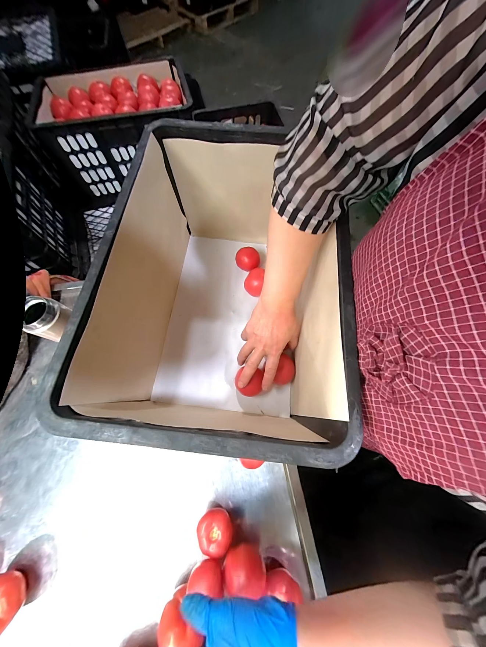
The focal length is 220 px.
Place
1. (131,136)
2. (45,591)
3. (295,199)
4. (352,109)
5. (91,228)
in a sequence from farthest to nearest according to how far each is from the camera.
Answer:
(91,228)
(131,136)
(45,591)
(295,199)
(352,109)

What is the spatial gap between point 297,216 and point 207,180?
28.1 cm

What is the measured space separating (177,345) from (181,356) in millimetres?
27

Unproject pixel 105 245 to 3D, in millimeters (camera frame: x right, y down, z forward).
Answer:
(-182, -103, 287)

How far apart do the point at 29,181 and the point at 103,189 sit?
0.216 meters

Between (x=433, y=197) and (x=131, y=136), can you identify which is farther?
(x=131, y=136)

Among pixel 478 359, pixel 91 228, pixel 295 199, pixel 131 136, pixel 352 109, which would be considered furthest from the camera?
pixel 91 228

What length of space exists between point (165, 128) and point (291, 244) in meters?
0.304

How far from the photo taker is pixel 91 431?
0.699 ft

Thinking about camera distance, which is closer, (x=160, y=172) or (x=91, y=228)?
(x=160, y=172)

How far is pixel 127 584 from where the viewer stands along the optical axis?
40.0cm

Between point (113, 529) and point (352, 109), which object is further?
point (113, 529)

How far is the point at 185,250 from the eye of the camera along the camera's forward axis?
594 millimetres

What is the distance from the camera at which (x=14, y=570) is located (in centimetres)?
36.8

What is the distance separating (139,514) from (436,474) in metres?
0.531

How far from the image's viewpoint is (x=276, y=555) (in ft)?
1.334

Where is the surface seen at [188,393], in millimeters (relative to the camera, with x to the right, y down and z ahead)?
(-114, 146, 453)

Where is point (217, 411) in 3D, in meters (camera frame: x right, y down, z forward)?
(-0.052, 0.179, 0.441)

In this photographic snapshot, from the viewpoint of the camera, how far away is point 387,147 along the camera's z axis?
0.201 m

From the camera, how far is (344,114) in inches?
7.87

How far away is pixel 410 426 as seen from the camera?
185mm

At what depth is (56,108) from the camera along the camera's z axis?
742 mm

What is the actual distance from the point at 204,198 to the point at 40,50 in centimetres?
101.9
